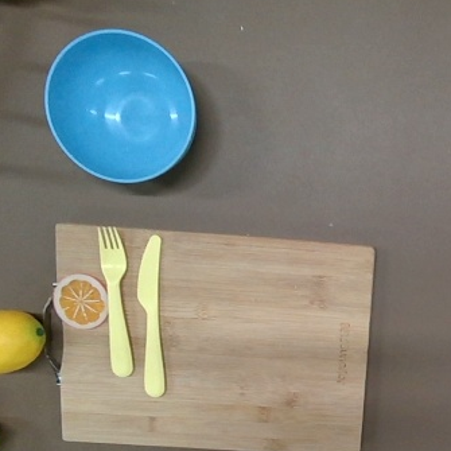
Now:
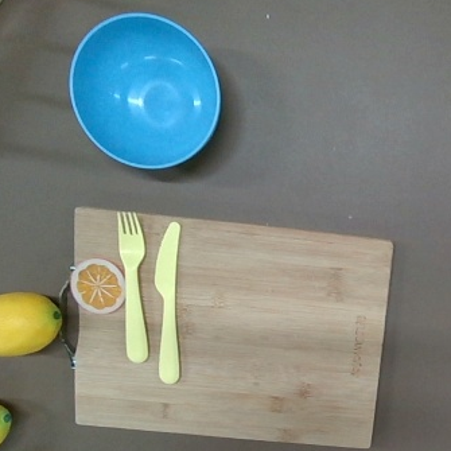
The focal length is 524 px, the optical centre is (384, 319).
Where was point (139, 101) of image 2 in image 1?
[116, 116]
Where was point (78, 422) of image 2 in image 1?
[65, 438]
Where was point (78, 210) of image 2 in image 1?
[59, 227]
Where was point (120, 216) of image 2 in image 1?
[100, 231]
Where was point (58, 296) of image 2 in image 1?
[41, 313]
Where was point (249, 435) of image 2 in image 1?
[237, 446]
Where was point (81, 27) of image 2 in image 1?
[56, 45]
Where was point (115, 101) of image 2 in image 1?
[91, 117]
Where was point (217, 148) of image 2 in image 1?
[195, 161]
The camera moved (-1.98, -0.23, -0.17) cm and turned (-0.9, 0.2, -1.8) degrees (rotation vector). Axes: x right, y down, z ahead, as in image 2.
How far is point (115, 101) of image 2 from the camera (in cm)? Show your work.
Same point in image 1: (91, 117)
Lens distortion: small
Without the rotation = (91, 117) rotated by (0.9, -0.2, 1.8) degrees = (93, 98)
Parallax in x = 93 - 115 = -22 px
Pixels from centre = 93 - 384 = -291 px
Depth = (focal length * move right - pixels from centre * move ahead) / parallax = (524 * (-1.98) - (-291) * (-0.17)) / (-22) = (-1037.52 - 49.47) / (-22) = -1086.99 / (-22) = 49.4 cm
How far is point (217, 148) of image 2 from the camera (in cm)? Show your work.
Same point in image 1: (195, 161)
Lens distortion: small
Without the rotation = (195, 161) rotated by (0.9, -0.2, 1.8) degrees = (197, 146)
Parallax in x = 197 - 217 = -20 px
Pixels from centre = 197 - 384 = -187 px
Depth = (focal length * move right - pixels from centre * move ahead) / parallax = (524 * (-1.98) - (-187) * (-0.17)) / (-20) = (-1037.52 - 31.79) / (-20) = -1069.31 / (-20) = 53.5 cm
